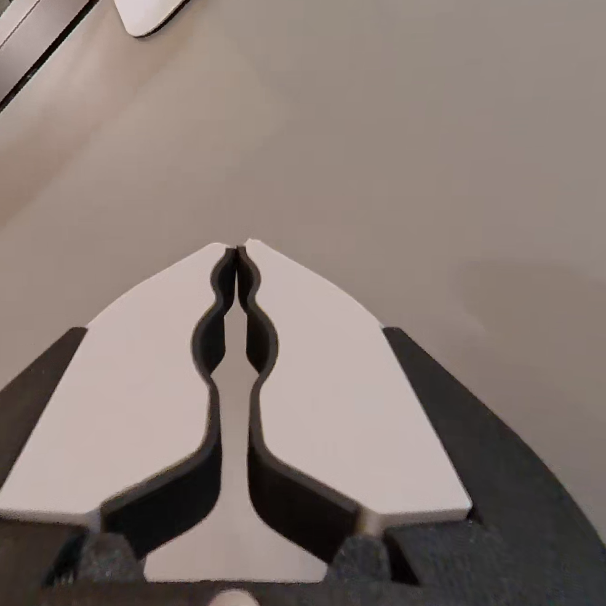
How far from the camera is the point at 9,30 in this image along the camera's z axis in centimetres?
46.5

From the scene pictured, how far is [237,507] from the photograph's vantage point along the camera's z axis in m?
0.183

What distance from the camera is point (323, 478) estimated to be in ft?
0.228

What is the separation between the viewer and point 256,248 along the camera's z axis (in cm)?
12.0

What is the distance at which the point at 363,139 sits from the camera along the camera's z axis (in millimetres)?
207

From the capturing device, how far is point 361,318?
0.100 meters

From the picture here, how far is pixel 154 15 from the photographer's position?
12.52 inches
